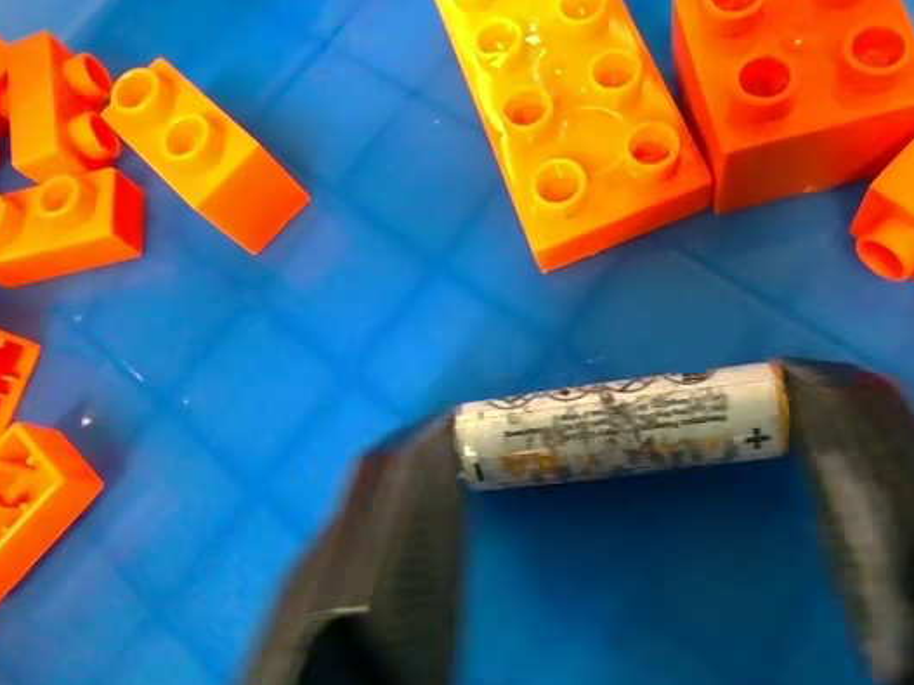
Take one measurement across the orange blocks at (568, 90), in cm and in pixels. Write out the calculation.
Physical size ≈ 2.9 cm
Edge pixels: (483, 124), (651, 58)
Size in the image = √((651 − 483)² + (124 − 58)²) = 180 px
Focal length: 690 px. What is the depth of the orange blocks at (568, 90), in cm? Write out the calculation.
Distance = focal length × physical size ÷ size in the image = 690 × 2.9 ÷ 180 = 11.1 cm
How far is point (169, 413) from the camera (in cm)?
12.7
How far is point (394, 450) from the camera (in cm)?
8.4
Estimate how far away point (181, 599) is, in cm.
11.7
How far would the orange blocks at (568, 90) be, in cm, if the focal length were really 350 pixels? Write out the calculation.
Distance = focal length × physical size ÷ size in the image = 350 × 2.9 ÷ 180 = 5.6 cm
